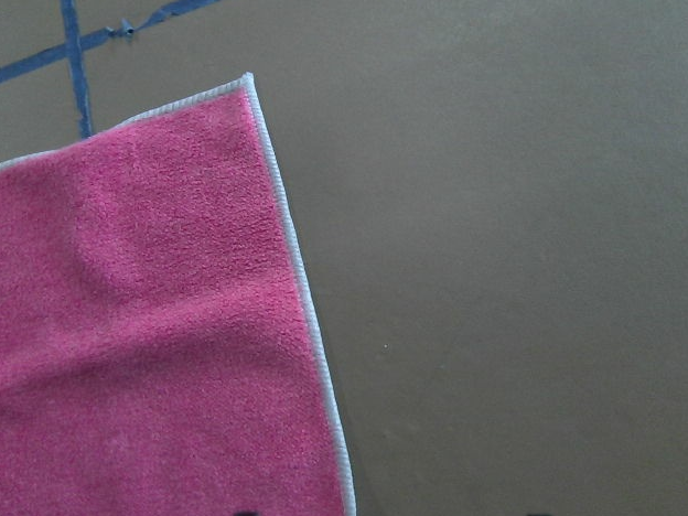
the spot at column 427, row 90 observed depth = 26.2 cm
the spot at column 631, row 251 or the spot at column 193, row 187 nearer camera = The spot at column 631, row 251
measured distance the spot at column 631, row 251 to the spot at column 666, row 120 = 6.5 cm
